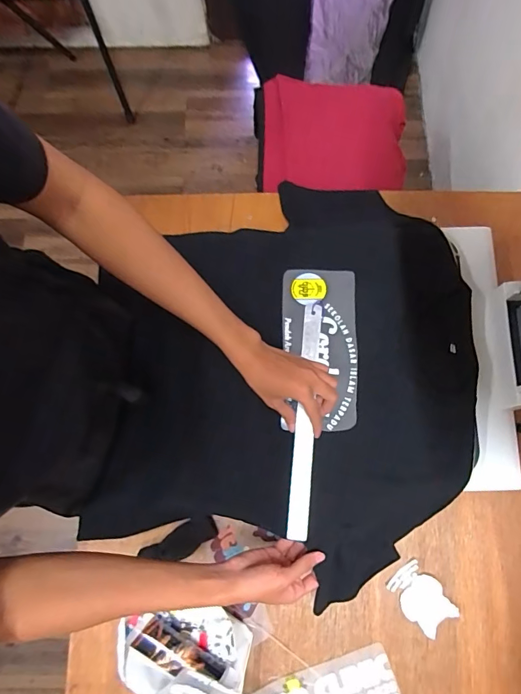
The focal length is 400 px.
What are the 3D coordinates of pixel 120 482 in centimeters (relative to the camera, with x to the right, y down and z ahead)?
(-21.7, 21.7, 62.8)

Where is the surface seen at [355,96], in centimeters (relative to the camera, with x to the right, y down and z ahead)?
(25.2, -63.8, 109.5)

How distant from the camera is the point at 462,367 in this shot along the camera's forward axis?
562mm

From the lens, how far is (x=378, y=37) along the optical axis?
1721 millimetres

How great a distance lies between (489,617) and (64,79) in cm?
239.9

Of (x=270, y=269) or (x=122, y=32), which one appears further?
(x=122, y=32)

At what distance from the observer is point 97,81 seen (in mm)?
1871

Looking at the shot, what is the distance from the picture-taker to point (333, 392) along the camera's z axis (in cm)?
52.5

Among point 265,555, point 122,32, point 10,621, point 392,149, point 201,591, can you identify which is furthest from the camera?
point 122,32

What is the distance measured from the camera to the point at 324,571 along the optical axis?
0.524 m

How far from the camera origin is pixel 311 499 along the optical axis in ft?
1.804

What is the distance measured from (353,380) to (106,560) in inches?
15.44

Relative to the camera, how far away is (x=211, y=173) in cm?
175.6

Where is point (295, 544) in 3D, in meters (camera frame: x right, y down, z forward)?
(0.051, 0.281, 0.538)

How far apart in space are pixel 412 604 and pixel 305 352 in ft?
1.397

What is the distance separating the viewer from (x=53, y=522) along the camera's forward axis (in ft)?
2.191

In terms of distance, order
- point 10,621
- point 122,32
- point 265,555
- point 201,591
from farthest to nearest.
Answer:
1. point 122,32
2. point 265,555
3. point 201,591
4. point 10,621

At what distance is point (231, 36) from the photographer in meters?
1.840

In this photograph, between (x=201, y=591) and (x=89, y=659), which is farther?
(x=89, y=659)

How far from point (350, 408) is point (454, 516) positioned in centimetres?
26.7

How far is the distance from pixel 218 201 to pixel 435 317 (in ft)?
1.486

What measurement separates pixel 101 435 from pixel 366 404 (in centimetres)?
38.4

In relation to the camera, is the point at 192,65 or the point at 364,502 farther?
the point at 192,65
